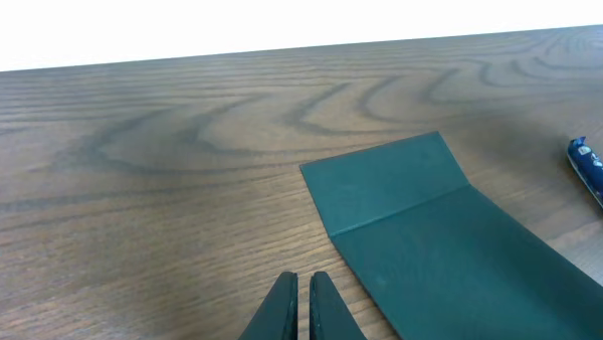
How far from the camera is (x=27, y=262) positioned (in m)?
0.232

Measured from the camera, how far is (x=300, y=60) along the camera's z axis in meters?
0.403

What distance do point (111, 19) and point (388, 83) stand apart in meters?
0.320

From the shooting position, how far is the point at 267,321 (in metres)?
0.064

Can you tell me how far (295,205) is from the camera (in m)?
0.313

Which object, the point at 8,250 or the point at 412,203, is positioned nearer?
the point at 8,250

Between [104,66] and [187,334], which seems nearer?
[187,334]

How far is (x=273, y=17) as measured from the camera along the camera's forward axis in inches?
14.70

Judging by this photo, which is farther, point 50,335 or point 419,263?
point 419,263

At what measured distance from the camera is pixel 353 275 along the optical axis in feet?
0.981

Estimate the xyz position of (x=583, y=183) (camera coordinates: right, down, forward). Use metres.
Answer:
(0.403, 0.019, 0.460)

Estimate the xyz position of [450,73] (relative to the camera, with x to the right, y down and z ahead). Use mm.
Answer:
(221, -142, 483)

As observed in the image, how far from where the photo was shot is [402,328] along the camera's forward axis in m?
0.245

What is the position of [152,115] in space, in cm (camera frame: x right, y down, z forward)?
(-14.3, -5.2, 31.2)

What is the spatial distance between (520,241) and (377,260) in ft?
0.502

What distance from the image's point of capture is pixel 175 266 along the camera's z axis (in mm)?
259

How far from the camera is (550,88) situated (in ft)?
1.811

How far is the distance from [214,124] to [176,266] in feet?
0.461

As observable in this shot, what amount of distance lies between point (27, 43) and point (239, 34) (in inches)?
7.69

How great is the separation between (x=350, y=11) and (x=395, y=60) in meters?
0.095

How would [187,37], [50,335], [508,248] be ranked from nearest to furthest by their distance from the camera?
[50,335]
[508,248]
[187,37]

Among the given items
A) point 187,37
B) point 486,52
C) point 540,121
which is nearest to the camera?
point 187,37

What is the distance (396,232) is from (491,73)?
360 mm
